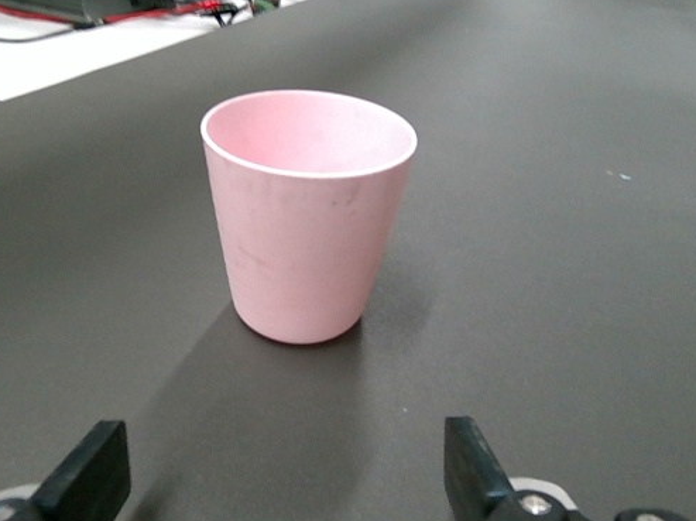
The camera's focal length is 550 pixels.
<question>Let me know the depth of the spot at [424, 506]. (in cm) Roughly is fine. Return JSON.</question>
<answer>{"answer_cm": 17}</answer>
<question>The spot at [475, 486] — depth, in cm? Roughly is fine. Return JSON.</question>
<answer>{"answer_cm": 12}</answer>
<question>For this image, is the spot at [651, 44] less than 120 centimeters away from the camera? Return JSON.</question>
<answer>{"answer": true}</answer>
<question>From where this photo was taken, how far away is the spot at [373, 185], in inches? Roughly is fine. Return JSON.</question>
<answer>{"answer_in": 7}</answer>
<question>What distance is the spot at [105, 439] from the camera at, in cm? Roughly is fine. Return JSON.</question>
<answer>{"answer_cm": 14}</answer>
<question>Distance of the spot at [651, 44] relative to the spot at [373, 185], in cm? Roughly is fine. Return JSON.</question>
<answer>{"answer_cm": 75}</answer>
